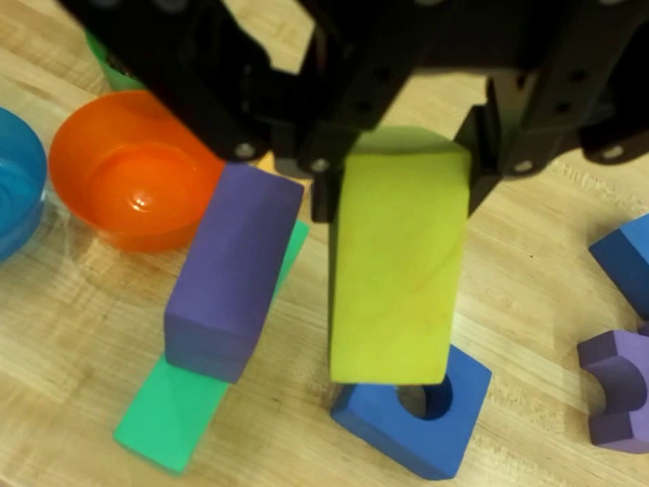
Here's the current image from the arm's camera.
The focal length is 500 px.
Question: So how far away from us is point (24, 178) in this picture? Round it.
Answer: 34 centimeters

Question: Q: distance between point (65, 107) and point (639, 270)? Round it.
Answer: 48 centimeters

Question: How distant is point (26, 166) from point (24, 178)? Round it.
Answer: 1 centimeter

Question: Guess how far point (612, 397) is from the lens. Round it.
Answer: 38 centimeters

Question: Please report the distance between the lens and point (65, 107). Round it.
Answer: 39 centimeters

